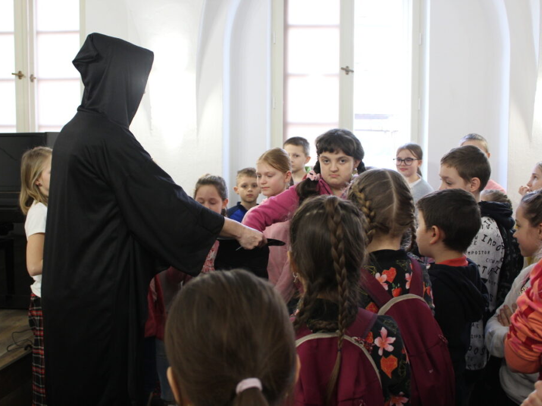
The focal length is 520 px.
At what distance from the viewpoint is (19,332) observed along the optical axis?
134 inches

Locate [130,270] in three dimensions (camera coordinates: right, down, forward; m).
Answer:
(-0.53, 0.25, 1.94)

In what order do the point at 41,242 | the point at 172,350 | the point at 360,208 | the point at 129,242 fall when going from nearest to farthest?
the point at 172,350 < the point at 360,208 < the point at 129,242 < the point at 41,242

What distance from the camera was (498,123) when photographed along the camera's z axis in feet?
17.3

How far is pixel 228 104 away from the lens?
18.1 feet

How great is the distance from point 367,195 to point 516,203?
391 centimetres

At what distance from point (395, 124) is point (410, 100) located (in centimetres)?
33

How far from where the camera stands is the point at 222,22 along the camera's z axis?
17.6 feet

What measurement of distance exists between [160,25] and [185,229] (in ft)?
12.7

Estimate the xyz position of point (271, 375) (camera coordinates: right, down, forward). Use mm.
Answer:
(0, 282, 849)

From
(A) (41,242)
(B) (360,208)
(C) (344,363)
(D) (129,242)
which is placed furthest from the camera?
(A) (41,242)

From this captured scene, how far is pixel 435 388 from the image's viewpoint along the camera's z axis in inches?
58.6

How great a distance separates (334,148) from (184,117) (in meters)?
3.28

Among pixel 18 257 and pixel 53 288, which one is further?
pixel 18 257

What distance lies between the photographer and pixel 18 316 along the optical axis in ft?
12.3

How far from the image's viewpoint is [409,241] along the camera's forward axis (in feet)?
5.80

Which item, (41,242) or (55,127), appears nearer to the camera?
(41,242)

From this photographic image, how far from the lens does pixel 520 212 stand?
2181 millimetres

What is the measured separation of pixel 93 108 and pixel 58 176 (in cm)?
29

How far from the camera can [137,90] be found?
6.92 ft

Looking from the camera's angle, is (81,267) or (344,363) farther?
(81,267)

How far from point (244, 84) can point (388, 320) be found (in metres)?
4.70

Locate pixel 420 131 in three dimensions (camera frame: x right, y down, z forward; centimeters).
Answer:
(159, -76, 552)
